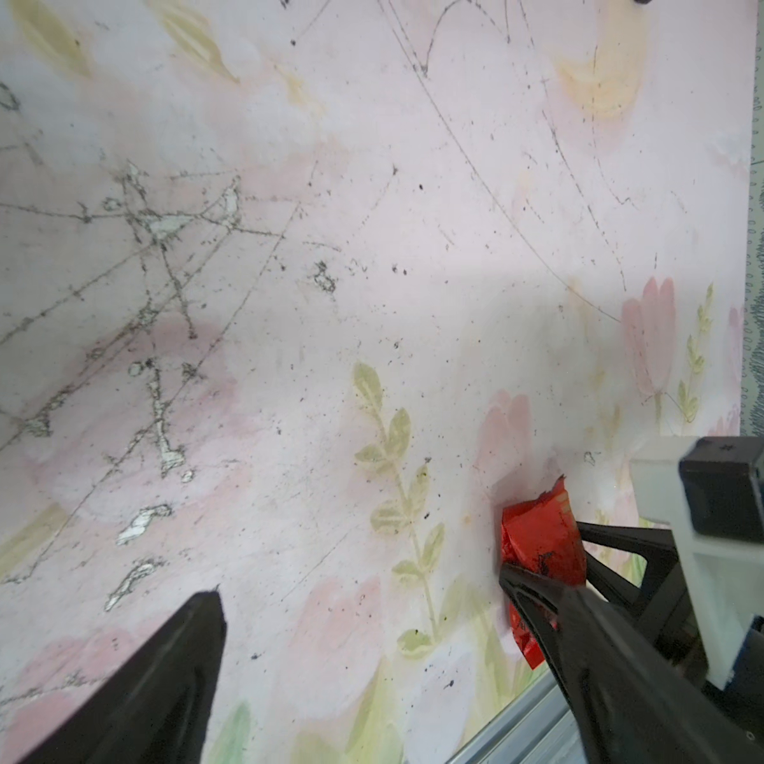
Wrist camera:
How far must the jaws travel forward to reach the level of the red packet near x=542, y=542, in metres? 0.127 m
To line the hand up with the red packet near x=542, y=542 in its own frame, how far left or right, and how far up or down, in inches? right: 3.6 in / down: 4.6 in
